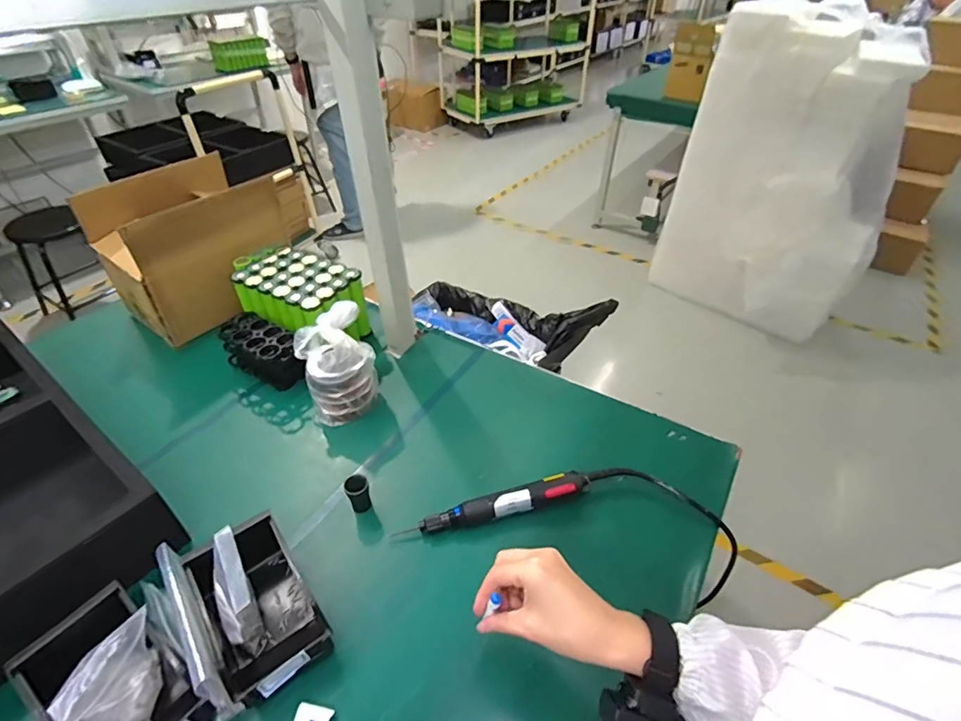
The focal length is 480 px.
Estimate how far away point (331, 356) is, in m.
0.733
